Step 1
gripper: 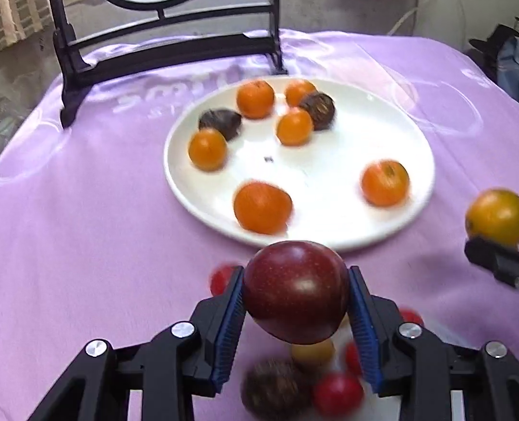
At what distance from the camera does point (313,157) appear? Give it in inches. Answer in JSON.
{"value_in": 11.3}

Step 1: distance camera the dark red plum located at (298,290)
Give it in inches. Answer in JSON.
{"value_in": 3.6}

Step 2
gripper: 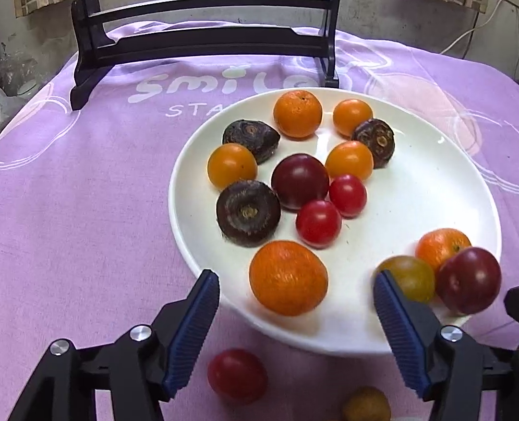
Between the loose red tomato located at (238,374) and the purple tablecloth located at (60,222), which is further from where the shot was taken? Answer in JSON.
{"value": "purple tablecloth"}

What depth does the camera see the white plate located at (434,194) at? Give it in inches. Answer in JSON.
{"value_in": 9.0}

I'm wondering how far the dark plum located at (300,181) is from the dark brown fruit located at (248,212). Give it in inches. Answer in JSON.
{"value_in": 1.6}

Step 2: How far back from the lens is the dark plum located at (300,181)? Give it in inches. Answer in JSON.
{"value_in": 7.7}

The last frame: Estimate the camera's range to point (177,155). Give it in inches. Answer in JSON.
{"value_in": 10.2}

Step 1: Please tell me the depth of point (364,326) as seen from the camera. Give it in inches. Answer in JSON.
{"value_in": 3.1}

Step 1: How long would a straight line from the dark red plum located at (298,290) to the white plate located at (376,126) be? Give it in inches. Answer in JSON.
{"value_in": 11.0}

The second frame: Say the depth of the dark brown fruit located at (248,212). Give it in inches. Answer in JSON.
{"value_in": 7.5}

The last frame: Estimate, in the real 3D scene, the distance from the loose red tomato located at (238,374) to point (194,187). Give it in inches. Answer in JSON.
{"value_in": 5.2}

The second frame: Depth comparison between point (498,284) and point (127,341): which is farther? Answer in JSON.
{"value": "point (498,284)"}

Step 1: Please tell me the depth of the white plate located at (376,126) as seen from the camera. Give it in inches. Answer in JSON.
{"value_in": 12.2}

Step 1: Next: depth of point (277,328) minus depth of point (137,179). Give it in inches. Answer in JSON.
{"value_in": -7.4}

